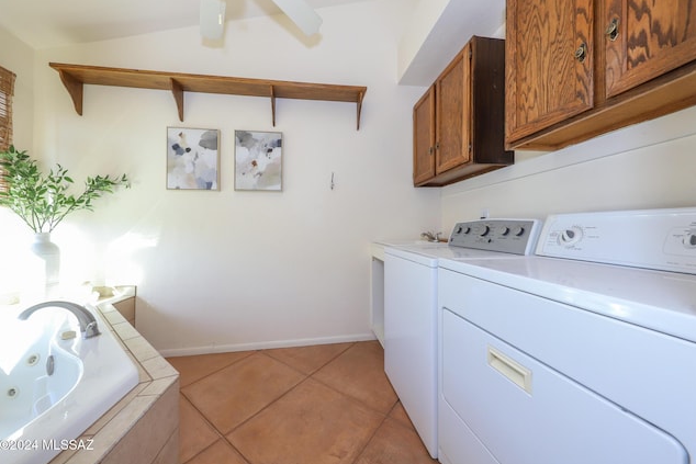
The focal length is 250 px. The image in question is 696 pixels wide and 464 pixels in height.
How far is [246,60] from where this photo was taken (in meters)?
2.06

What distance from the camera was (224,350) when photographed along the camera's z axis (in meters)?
2.06

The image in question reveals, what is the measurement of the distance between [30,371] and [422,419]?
5.78ft

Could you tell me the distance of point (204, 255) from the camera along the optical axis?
2.05 meters

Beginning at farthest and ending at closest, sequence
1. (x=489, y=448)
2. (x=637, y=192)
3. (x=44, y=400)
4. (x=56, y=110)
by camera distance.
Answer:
(x=56, y=110), (x=44, y=400), (x=637, y=192), (x=489, y=448)

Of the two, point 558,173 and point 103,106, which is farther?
point 103,106

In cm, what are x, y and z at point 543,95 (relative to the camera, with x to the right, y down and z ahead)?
(72, -50, 93)

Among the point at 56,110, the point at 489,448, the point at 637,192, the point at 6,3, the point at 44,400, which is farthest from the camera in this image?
the point at 56,110

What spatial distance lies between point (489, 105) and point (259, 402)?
6.97 feet

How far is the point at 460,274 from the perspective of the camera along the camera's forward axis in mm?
904

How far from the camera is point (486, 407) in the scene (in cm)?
78

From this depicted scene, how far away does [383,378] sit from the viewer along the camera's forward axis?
168 cm

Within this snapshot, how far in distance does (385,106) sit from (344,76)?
436mm

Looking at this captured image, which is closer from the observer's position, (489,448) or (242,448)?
(489,448)

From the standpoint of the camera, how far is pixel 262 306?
2122mm

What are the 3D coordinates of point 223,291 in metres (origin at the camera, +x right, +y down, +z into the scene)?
(-1.01, 0.48, 2.07)

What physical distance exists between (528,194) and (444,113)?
75 cm

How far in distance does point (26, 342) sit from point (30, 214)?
113 cm

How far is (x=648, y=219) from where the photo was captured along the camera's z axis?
30.5 inches

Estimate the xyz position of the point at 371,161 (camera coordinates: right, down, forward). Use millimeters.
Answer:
(206, -616, 2229)

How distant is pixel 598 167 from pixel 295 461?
178 centimetres

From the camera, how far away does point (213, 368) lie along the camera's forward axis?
72.1 inches

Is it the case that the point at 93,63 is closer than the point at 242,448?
No
